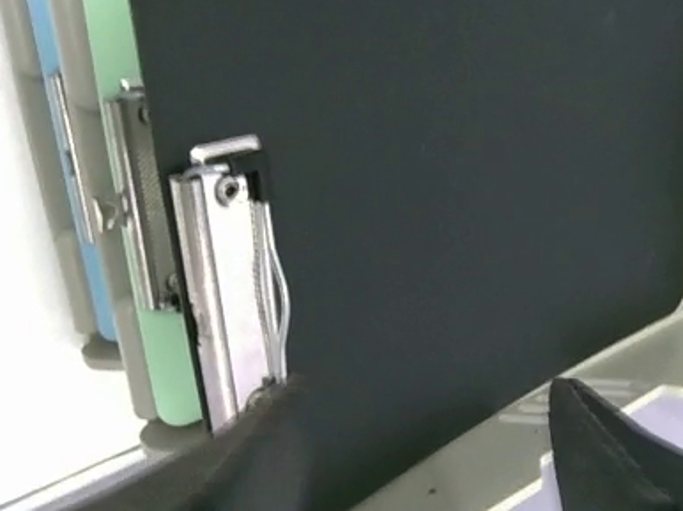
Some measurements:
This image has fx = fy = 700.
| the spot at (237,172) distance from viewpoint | 0.215m. |
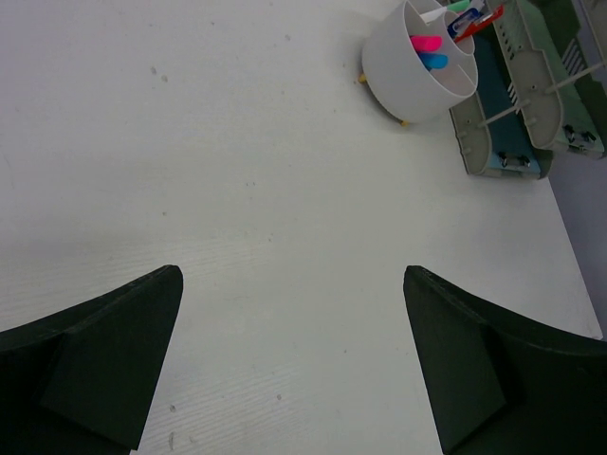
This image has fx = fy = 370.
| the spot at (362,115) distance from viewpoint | 0.492m. |
